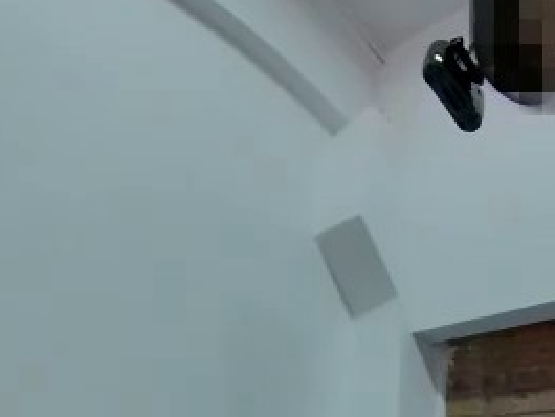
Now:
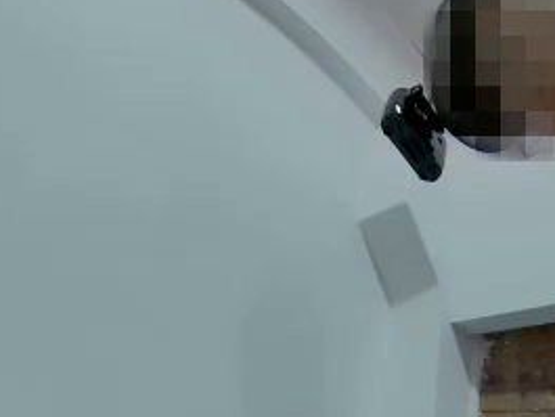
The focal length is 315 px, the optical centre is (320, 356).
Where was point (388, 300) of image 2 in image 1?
[349, 313]
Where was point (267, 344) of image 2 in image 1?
[224, 370]
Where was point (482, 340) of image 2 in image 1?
[446, 346]
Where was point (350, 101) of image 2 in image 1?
[304, 111]
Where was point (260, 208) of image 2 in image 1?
[211, 232]
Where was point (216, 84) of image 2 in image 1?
[162, 106]
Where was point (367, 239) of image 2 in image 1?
[324, 253]
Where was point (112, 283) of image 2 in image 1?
[62, 324]
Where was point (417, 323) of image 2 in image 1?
[379, 334]
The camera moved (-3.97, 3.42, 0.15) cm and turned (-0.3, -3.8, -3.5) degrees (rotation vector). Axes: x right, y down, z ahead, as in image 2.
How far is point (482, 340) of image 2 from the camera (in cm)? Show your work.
Same point in image 1: (446, 346)
Lens distortion: too large to triangulate
Depth by eye ≈ 78.0 cm
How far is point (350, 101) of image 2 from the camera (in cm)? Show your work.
Same point in image 1: (304, 111)
Lens distortion: too large to triangulate
Depth by eye ≈ 83.9 cm
